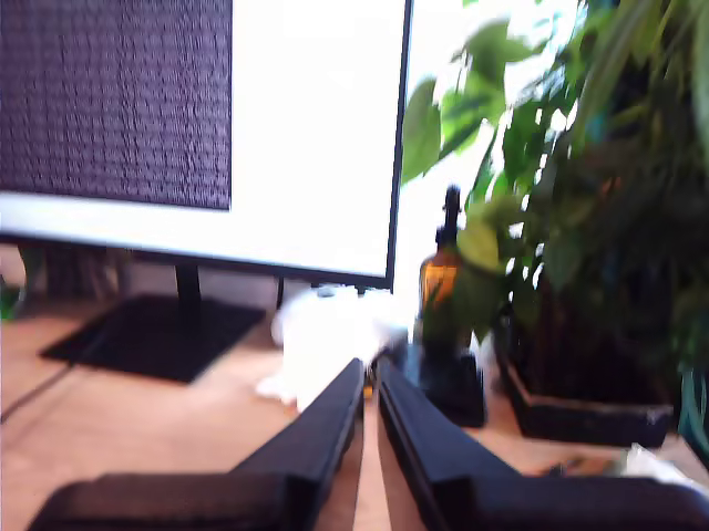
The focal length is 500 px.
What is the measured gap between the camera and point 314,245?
463 millimetres

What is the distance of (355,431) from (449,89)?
409 millimetres

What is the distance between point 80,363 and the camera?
525mm

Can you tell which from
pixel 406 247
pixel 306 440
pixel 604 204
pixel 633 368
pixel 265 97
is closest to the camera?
pixel 306 440

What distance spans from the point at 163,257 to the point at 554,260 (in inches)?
14.31

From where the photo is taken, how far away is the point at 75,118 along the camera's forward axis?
0.50 m

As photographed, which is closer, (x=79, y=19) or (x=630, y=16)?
(x=630, y=16)

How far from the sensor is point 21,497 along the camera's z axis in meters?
0.35

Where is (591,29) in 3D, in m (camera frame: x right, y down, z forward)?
(0.203, -0.209, 0.447)

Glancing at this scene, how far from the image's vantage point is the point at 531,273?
42.5cm

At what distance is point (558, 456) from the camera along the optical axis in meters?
0.42

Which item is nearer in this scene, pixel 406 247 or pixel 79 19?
pixel 79 19

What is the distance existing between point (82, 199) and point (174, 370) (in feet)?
0.64

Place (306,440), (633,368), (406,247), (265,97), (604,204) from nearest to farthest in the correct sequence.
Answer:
(306,440) < (604,204) < (265,97) < (633,368) < (406,247)

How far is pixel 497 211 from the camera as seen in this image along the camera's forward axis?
42.0cm

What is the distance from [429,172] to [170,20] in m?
0.27

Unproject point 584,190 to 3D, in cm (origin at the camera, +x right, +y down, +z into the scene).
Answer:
(16.4, -5.5, 37.2)

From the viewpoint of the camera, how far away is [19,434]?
419 mm

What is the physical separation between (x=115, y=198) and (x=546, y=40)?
459 mm

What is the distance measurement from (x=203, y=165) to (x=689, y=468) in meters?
0.49

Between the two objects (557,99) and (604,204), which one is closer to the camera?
(604,204)

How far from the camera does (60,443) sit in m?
0.41

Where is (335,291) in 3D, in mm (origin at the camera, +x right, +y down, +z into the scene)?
(-32, 32, 622)
